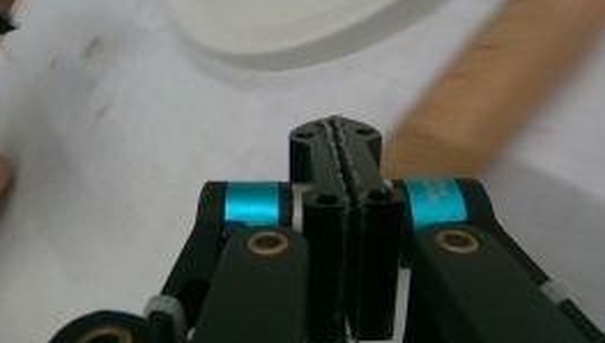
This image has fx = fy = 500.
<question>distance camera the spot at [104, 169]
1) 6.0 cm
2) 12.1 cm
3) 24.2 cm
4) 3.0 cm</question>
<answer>3</answer>
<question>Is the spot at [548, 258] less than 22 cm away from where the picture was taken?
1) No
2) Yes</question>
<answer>2</answer>
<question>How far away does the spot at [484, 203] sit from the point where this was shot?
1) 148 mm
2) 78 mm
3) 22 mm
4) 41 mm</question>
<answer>2</answer>
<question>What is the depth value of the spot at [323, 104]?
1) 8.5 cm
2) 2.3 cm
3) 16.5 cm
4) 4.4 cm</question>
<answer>3</answer>
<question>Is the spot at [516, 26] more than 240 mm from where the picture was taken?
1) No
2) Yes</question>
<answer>1</answer>
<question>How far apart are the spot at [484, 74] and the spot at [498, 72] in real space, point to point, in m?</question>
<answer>0.003 m</answer>
